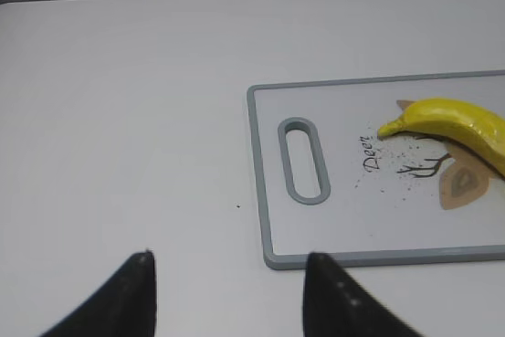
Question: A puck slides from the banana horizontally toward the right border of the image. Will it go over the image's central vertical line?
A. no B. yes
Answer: A

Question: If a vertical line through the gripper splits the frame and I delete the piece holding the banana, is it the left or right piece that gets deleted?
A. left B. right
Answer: B

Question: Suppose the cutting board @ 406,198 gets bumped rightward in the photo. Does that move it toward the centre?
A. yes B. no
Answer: B

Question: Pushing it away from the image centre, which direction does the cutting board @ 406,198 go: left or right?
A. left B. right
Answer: B

